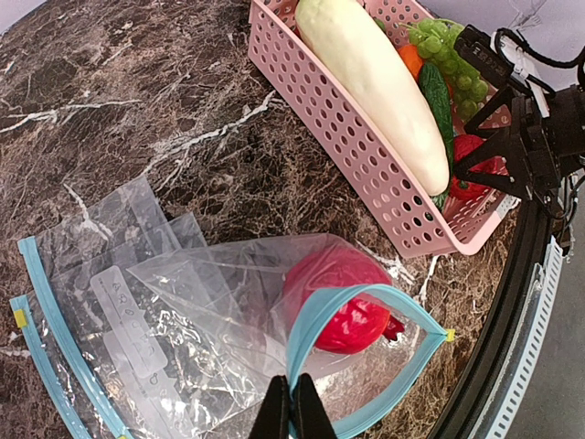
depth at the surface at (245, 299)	24cm
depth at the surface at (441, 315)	27cm
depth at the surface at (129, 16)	29cm
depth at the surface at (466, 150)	27cm
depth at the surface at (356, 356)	24cm
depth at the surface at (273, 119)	29cm
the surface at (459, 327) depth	27cm
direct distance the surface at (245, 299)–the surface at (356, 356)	10cm
